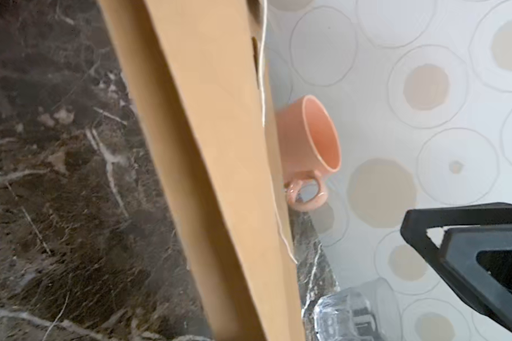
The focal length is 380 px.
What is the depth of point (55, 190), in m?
0.253
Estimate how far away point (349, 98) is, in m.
0.558
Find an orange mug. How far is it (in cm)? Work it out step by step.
Position in the image: (309, 143)
Edges: (302, 97), (317, 207)
Span in pixels = sqrt((317 - 302)^2 + (207 - 97)^2) = 111 px
True span ≈ 11.6 cm
Distance from the camera = focal length * true span / span in pixels = 380 * 11.6 / 111 = 39.7 cm
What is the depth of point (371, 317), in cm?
45.4
